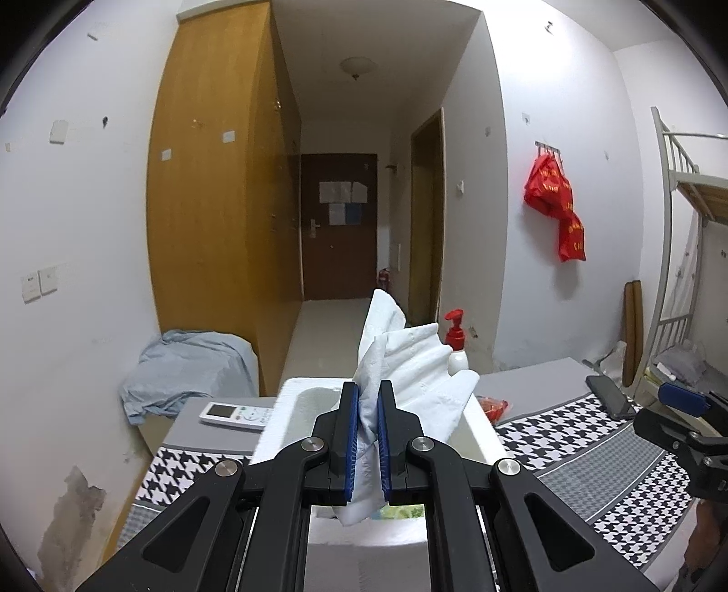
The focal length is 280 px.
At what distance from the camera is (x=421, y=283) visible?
2.890 metres

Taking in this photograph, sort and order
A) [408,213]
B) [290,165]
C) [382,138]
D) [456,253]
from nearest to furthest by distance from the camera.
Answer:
[456,253] < [290,165] < [408,213] < [382,138]

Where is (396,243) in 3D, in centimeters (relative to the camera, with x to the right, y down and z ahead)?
(37.6, -91.0, 337.4)

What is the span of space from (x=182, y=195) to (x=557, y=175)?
189.5cm

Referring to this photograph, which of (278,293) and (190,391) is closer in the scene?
(190,391)

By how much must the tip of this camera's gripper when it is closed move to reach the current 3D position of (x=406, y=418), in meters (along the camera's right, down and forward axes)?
(0.014, 0.000, -0.040)

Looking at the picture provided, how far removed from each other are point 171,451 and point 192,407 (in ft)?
0.404

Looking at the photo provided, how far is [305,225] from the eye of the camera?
358.3 cm

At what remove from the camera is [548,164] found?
3.538 ft

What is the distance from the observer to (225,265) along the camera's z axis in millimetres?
1213

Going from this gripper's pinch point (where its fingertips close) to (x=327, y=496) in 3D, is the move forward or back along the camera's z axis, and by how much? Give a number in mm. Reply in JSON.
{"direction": "back", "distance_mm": 69}

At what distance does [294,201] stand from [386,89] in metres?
1.651

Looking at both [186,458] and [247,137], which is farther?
[247,137]

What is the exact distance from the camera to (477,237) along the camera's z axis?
1540 mm

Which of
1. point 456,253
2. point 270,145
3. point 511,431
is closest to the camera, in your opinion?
point 511,431

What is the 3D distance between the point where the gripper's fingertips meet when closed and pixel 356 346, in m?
2.392

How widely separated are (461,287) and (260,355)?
1336 mm

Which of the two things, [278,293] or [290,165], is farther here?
[290,165]

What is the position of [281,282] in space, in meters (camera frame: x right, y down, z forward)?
(-0.679, -0.282, 2.182)

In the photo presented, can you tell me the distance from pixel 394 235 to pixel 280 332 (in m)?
2.073

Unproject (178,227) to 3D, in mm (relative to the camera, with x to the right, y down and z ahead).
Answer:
(-929, -445, 1107)

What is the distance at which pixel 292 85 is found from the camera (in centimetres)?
204.5

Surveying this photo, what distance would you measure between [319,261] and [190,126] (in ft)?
9.303

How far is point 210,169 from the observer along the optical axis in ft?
3.443

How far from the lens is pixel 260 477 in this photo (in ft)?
0.211

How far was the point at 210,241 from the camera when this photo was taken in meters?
1.162

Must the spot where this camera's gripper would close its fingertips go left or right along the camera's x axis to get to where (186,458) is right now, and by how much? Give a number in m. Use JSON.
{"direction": "left", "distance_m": 0.272}
